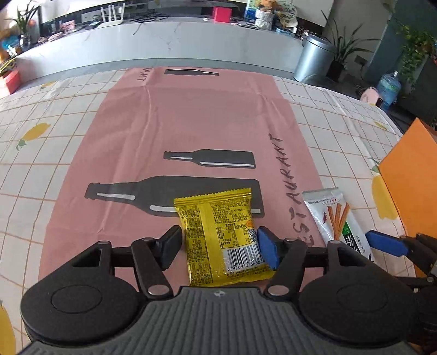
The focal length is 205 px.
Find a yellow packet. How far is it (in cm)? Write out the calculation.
Position in the image: (222, 235)
Edges: (185, 245), (255, 232)
Apparent size = sqrt((255 - 185)^2 + (245 - 232)^2) = 71 px
Real size: about 5.3 cm
Distance from the camera = focal length * real size / apparent size = 205 * 5.3 / 71 = 15.3 cm
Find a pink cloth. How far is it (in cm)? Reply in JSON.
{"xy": [191, 123], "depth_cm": 25.3}
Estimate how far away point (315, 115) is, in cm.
31.7
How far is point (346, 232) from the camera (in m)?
0.176
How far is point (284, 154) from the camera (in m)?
0.245
